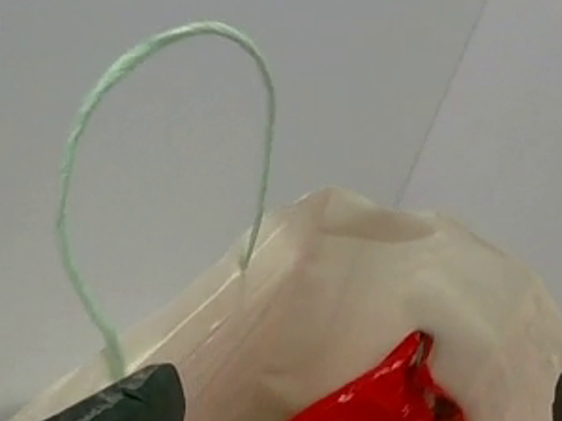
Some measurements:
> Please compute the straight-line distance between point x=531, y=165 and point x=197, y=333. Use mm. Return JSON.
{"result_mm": 391}
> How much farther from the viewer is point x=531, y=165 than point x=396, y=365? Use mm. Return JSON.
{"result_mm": 214}
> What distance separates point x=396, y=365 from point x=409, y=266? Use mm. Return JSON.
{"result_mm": 51}
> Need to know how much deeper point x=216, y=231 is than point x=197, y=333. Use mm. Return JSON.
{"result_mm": 277}
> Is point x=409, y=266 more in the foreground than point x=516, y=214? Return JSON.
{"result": true}
